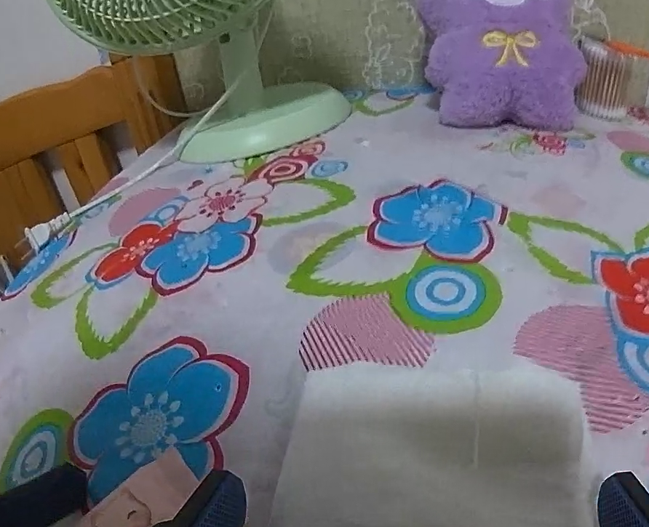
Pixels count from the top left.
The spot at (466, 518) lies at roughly 9.0 cm from the camera.
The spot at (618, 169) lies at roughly 26.7 cm from the camera.
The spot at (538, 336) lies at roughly 16.0 cm from the camera.
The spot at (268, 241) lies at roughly 25.1 cm from the camera.
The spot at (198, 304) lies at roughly 21.8 cm from the camera.
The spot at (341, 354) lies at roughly 17.2 cm from the camera.
